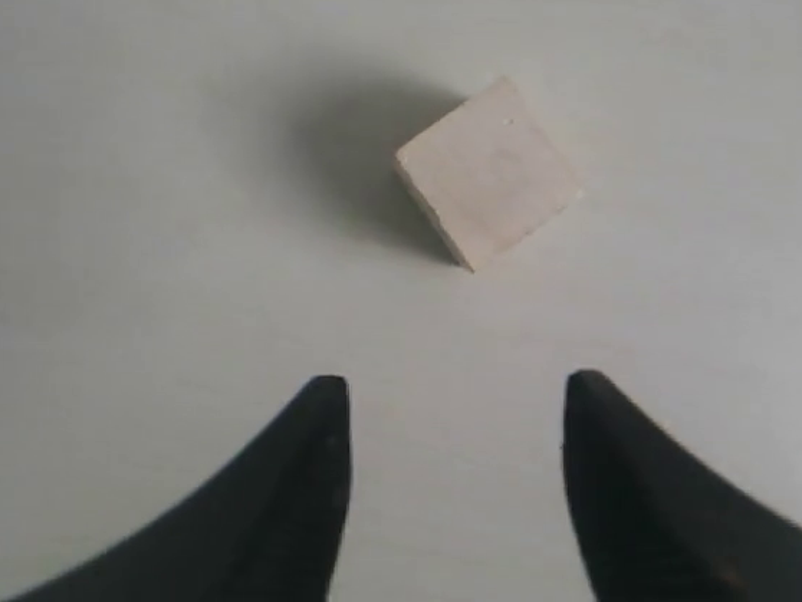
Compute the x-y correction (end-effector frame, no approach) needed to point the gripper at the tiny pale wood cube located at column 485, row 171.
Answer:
right: 1.0 cm; up: 2.0 cm
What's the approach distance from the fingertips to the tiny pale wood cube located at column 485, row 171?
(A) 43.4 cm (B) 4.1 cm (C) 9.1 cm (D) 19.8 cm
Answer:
(C)
